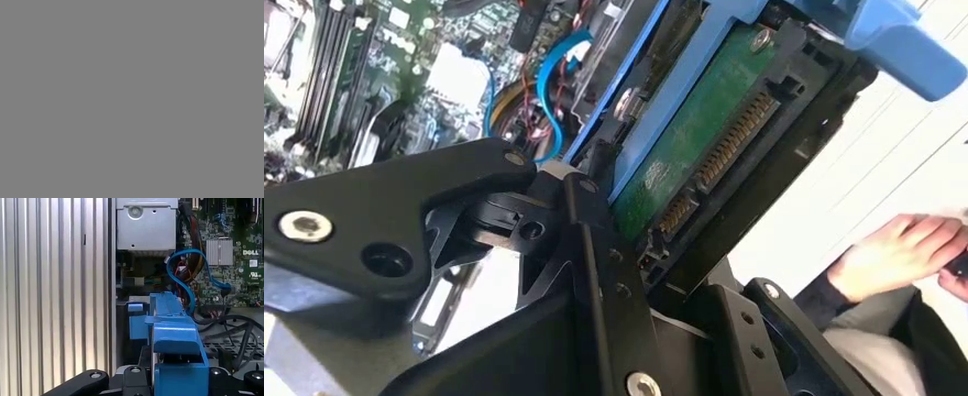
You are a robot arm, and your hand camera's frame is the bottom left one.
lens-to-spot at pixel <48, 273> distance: 41 cm.
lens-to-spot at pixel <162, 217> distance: 25 cm.
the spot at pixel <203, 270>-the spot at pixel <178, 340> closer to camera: The spot at pixel <178, 340>.
